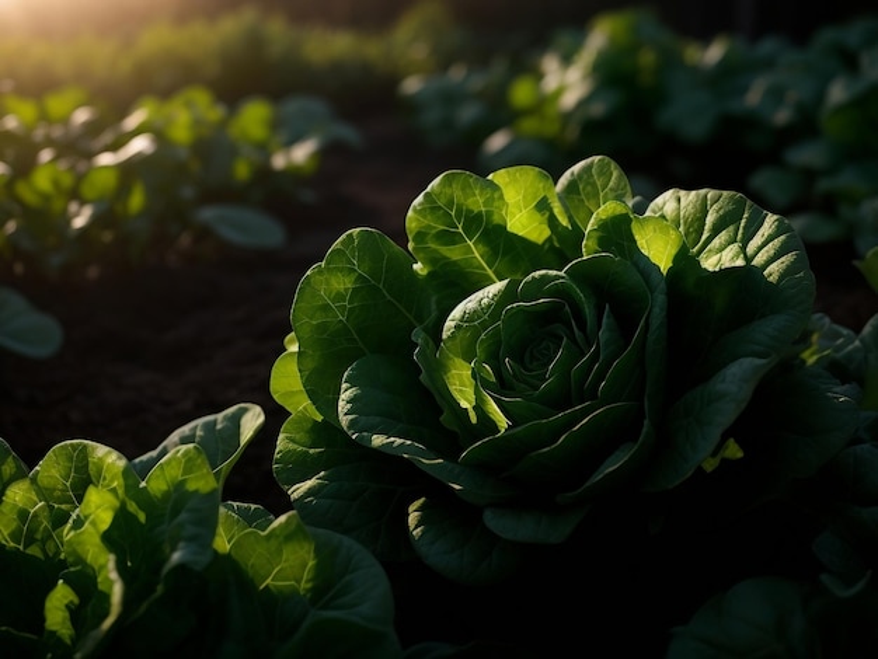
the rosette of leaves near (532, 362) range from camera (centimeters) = 75.4
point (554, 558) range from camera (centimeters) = 78.5
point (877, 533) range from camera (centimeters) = 73.6
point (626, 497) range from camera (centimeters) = 76.3
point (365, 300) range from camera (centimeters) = 80.4
